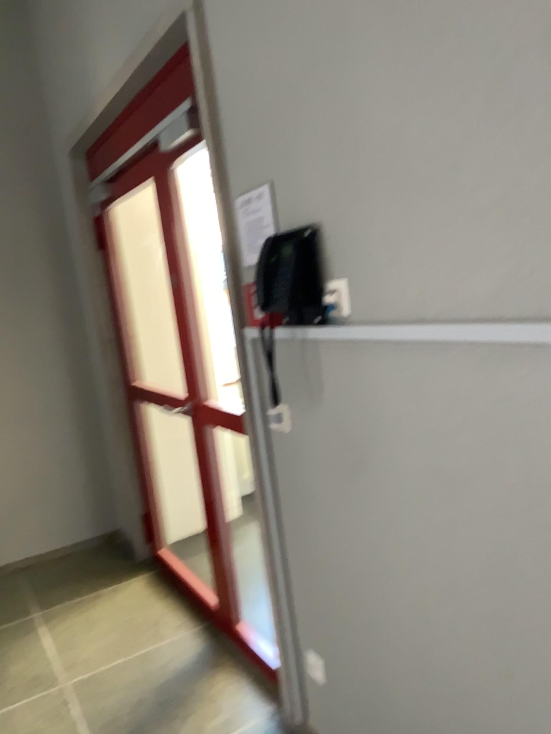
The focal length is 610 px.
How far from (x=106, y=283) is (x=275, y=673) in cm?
207

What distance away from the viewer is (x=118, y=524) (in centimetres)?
403

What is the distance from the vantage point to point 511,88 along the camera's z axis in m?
0.97

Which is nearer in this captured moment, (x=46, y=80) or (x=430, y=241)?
(x=430, y=241)

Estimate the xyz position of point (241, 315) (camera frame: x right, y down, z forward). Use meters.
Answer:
(-0.11, -0.15, 1.89)

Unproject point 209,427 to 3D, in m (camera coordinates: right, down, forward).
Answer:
(-0.28, 0.26, 2.57)

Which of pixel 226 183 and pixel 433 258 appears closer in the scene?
pixel 433 258

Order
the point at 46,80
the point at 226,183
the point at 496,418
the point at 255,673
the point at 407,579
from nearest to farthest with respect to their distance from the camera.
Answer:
the point at 496,418, the point at 407,579, the point at 226,183, the point at 255,673, the point at 46,80

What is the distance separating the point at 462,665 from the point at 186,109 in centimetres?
185

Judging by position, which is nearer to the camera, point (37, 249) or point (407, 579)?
point (407, 579)

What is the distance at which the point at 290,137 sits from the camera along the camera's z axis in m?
1.54

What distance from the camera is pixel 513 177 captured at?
1.00 meters

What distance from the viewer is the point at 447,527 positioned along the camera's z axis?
129 cm

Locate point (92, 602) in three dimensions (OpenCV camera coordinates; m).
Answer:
(-0.98, 1.26, 3.22)

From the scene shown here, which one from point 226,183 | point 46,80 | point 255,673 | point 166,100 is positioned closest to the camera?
point 226,183

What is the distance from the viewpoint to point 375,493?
4.90 feet

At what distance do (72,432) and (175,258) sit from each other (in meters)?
1.89

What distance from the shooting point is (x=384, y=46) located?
46.9 inches

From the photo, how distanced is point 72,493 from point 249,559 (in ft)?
4.18

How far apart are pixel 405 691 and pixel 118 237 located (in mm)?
2993

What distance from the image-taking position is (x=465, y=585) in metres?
1.27

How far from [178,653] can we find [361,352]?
1887 millimetres

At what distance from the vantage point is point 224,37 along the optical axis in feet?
5.64
